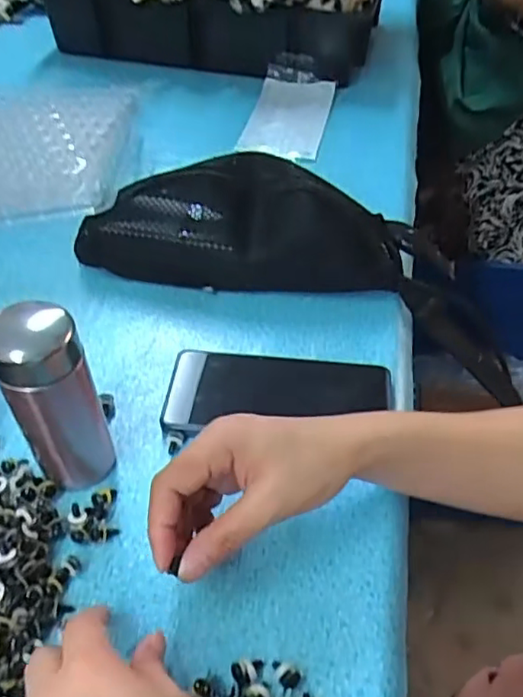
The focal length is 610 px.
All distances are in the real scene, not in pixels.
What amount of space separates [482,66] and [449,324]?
81.5 centimetres

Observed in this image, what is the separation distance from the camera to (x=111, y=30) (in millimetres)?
797

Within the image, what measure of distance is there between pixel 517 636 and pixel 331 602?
0.894 m

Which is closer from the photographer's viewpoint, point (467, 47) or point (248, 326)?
point (248, 326)

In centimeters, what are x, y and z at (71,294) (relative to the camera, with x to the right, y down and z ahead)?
(-17.0, -4.7, 56.3)

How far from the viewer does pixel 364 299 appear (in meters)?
0.548

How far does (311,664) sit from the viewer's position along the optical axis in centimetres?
32.7

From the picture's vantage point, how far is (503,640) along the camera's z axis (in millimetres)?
1046

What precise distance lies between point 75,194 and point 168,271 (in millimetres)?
99

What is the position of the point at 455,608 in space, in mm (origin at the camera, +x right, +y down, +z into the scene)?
(356, 476, 1066)

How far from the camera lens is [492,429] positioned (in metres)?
0.389

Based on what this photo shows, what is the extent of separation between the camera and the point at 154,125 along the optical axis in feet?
2.420

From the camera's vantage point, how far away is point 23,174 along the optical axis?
55.1 centimetres

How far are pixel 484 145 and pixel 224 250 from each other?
966mm

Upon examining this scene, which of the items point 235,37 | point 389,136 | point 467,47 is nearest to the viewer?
point 235,37

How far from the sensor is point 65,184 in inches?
21.62

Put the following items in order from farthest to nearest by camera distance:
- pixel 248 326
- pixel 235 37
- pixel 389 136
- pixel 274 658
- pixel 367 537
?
pixel 389 136
pixel 235 37
pixel 248 326
pixel 367 537
pixel 274 658

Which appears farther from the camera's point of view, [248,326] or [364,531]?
[248,326]

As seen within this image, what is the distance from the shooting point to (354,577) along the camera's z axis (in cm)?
36.5

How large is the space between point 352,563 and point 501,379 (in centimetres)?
31.5

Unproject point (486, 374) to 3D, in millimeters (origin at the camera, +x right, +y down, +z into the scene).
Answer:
(221, 25, 591)

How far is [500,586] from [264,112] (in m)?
0.900

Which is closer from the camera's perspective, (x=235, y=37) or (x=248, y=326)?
(x=248, y=326)
